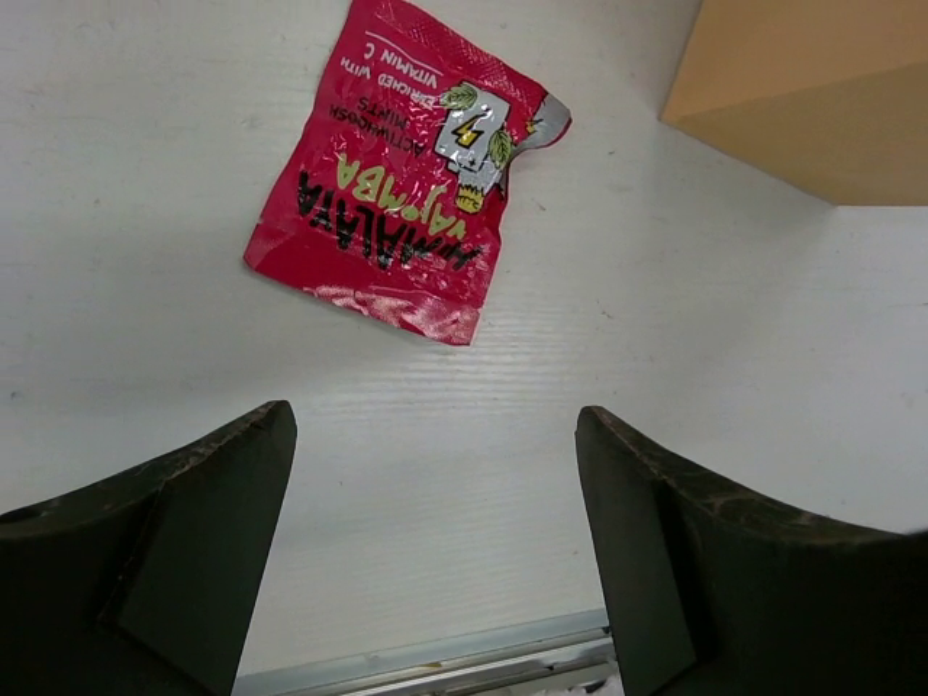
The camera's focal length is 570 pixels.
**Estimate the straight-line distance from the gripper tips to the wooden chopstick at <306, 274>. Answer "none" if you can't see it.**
none

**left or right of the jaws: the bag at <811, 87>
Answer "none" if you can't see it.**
Right.

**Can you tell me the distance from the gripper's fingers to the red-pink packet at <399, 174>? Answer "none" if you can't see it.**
9.7 cm.

